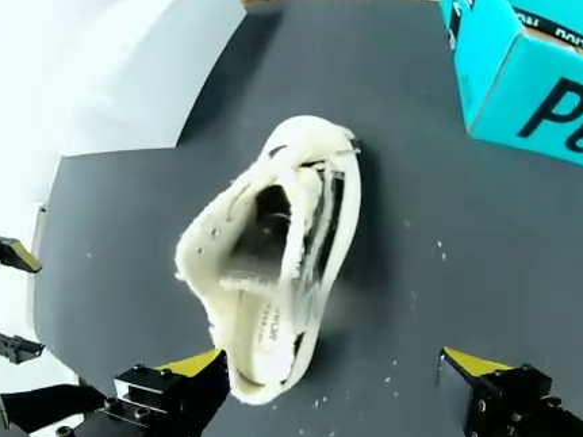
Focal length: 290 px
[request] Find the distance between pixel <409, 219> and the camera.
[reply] Approximately 0.252 metres
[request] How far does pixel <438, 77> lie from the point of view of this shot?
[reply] Approximately 0.284 metres
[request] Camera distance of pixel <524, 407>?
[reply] Approximately 0.046 metres
